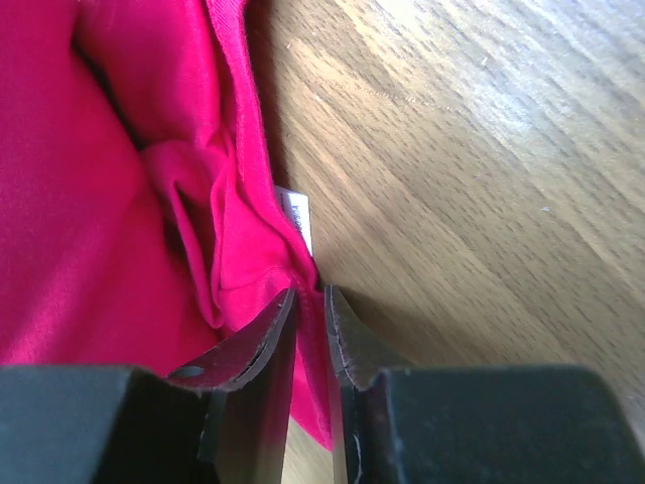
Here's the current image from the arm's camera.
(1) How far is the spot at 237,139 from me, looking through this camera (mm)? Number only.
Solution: 134
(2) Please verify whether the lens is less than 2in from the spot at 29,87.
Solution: no
